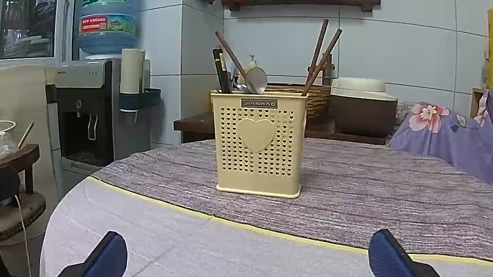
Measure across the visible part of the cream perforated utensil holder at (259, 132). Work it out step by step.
Physical span ≈ 13.0 cm
Edges: (216, 140), (302, 146)
Span in the image = √((302 − 216)² + (146 − 140)²) = 86 px
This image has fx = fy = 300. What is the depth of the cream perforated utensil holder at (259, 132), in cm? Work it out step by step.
Distance = focal length × physical span / span in the image = 300 × 13.0 / 86 = 45.3 cm
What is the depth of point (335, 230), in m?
0.355
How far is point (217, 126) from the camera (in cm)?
45.5
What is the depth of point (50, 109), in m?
1.089
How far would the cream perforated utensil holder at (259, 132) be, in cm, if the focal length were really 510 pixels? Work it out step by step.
Distance = focal length × physical span / span in the image = 510 × 13.0 / 86 = 77.1 cm
